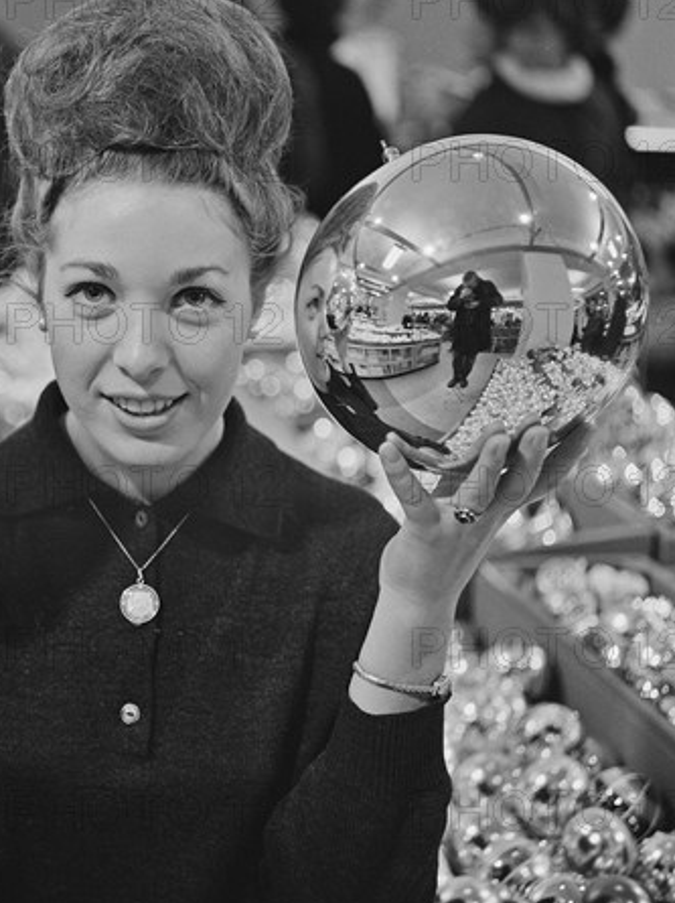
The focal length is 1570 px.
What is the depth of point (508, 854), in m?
1.576
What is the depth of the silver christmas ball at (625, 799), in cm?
163.2
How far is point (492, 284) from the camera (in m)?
0.965
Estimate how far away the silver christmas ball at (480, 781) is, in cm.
174.0
